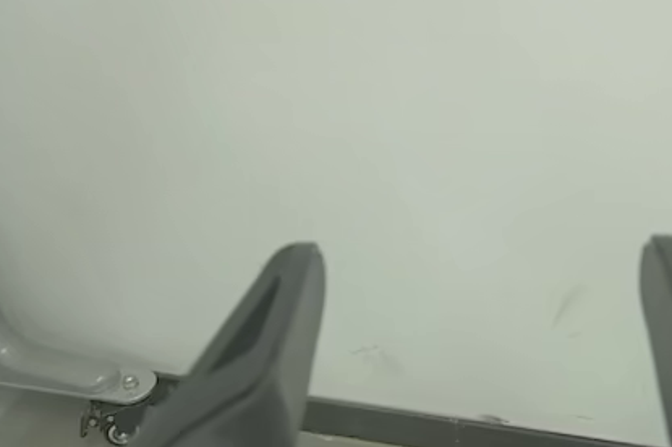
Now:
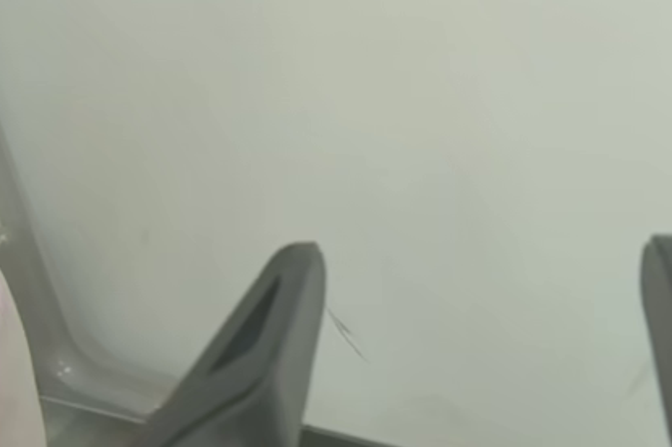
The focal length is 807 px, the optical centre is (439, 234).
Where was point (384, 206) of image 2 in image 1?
[312, 163]
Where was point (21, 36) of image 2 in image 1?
out of view
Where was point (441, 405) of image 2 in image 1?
[378, 354]
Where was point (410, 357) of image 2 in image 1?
[346, 309]
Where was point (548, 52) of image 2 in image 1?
[457, 5]
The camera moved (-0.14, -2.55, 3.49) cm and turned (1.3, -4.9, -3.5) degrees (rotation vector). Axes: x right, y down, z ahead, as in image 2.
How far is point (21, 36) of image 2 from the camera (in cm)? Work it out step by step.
Match in image 1: out of view, so can't triangulate
Depth ≈ 68.2 cm
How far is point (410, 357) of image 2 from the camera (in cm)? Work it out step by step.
Match in image 1: (346, 309)
Lens distortion: small
Without the rotation = (346, 309) rotated by (-1.3, 4.9, 3.5) degrees = (410, 323)
Shift in y = 323 - 357 = -34 px
Pixels from centre = 323 - 234 = 89 px
Depth = (focal length · move down - pixels from centre · move ahead) / shift = (807 · (-2.55) - 89 · 3.49) / (-34) = (-2057.85 - 310.61) / (-34) = -2368.46 / (-34) = 69.7 cm
